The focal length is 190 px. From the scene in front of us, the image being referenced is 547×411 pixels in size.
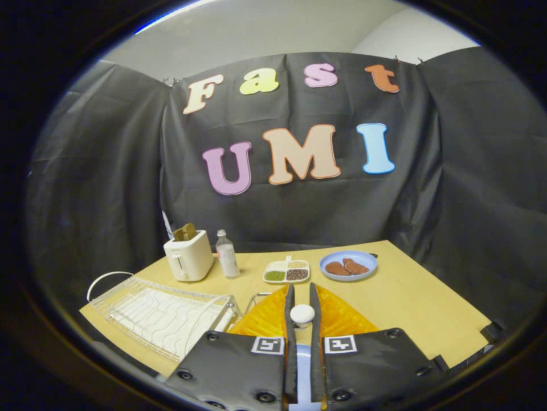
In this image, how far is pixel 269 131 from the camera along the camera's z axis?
0.95 m

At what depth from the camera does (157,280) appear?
0.63m

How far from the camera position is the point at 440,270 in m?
0.67

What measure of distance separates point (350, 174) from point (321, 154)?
0.19 meters

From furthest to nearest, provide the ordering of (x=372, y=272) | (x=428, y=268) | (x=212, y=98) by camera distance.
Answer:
(x=212, y=98) > (x=428, y=268) > (x=372, y=272)

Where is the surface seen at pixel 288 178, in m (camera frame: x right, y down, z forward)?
(0.075, -0.160, 0.950)

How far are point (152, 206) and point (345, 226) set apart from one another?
1227 mm

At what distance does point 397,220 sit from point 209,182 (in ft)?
3.58

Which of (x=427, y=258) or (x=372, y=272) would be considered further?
(x=427, y=258)

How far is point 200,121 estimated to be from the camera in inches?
41.41

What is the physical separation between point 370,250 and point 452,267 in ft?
1.83

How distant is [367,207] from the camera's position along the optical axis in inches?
33.47

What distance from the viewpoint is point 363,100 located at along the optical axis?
819mm

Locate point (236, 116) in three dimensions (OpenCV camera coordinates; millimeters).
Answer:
(-241, -612, 994)

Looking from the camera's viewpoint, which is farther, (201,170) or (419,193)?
(201,170)

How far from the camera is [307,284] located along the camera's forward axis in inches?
20.46

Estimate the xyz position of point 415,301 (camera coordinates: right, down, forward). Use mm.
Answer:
(340, 273, 300)

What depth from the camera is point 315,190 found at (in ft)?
3.02

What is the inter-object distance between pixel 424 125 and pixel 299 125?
740mm

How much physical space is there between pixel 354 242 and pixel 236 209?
2.183ft

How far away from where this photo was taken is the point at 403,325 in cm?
24.1

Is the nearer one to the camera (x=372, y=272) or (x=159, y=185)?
(x=372, y=272)

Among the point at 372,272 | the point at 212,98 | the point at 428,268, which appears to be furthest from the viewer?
the point at 212,98
